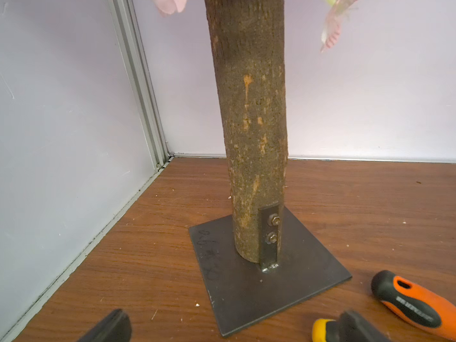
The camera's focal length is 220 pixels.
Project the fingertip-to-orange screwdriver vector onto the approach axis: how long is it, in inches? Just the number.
2.0

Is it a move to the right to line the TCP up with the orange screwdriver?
yes

